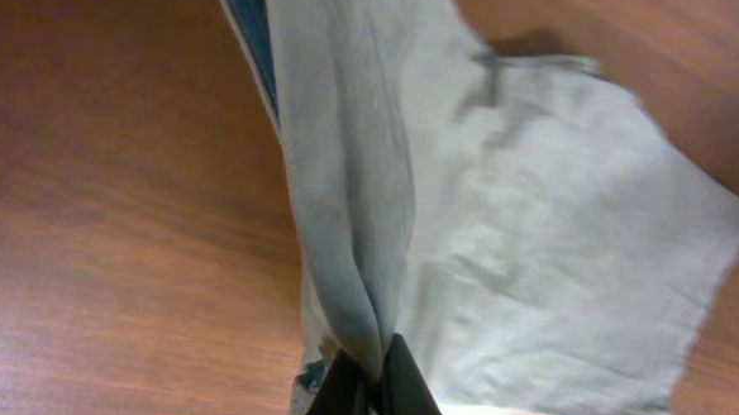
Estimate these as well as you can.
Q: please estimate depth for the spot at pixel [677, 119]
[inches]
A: Around 14.7 inches.
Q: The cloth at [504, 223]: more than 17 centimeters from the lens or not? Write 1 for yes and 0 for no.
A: 1
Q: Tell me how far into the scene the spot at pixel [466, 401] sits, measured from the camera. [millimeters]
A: Somewhere near 340 millimeters.
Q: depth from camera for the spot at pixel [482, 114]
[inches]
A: Depth: 12.0 inches.
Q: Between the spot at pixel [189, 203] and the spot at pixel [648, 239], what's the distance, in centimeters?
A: Approximately 39.4 centimeters.
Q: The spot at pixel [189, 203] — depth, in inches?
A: Around 10.7 inches.
